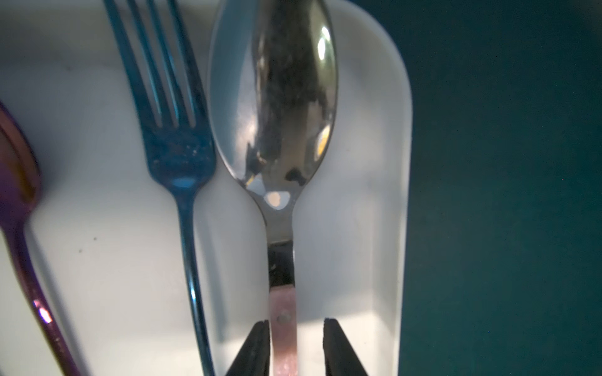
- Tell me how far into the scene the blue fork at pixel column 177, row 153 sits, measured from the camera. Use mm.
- 78 mm
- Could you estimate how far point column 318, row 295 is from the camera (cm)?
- 10.9 cm
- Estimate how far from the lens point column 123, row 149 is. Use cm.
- 7.9 cm
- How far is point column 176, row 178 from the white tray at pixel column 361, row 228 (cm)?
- 8.2 cm
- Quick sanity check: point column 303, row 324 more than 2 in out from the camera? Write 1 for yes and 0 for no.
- 1
